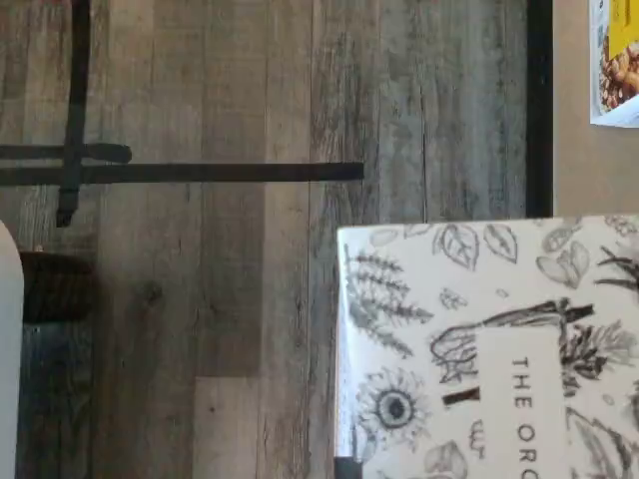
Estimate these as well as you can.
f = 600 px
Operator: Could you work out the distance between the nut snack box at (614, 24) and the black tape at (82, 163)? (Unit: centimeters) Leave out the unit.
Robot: 51.4
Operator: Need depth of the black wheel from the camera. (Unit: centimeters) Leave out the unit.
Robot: 46.7
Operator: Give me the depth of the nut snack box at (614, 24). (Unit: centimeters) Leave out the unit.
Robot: 50.9
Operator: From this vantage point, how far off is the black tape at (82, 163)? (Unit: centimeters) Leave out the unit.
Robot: 61.9
